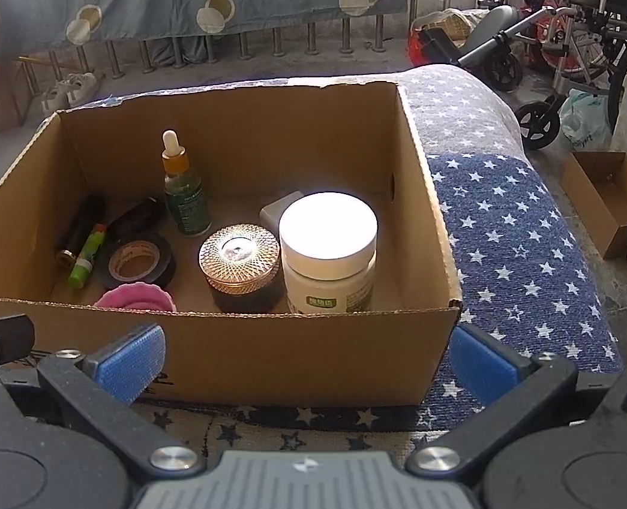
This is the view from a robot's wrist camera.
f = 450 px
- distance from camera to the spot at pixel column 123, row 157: 415 mm.
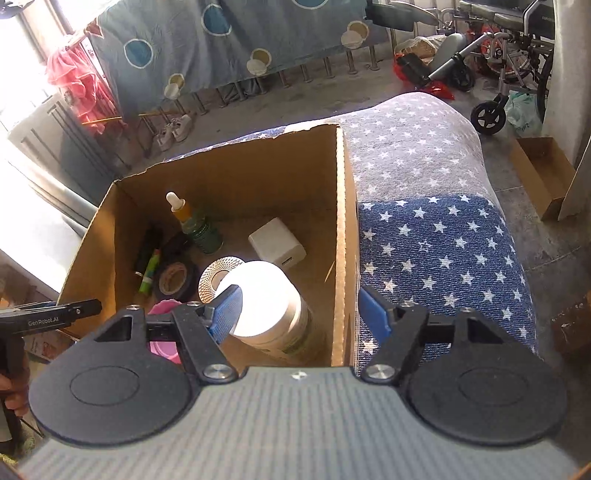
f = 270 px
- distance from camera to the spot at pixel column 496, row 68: 714 mm.
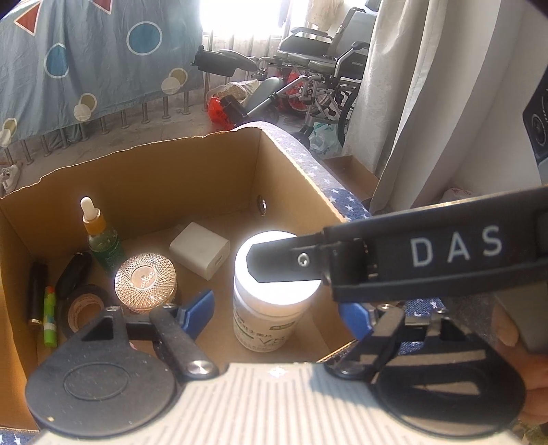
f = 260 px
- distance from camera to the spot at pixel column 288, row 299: 130 mm.
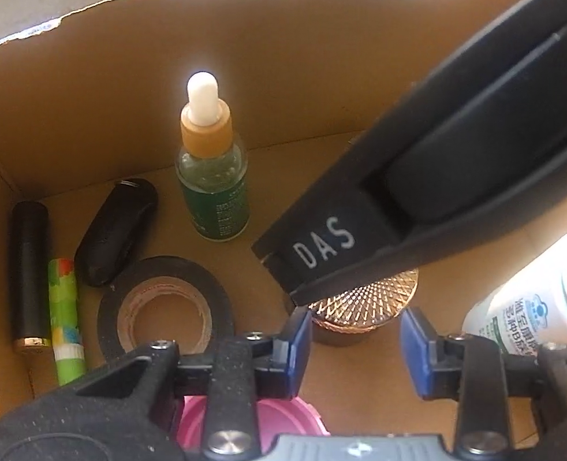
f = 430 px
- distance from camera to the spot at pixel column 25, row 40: 151 mm.
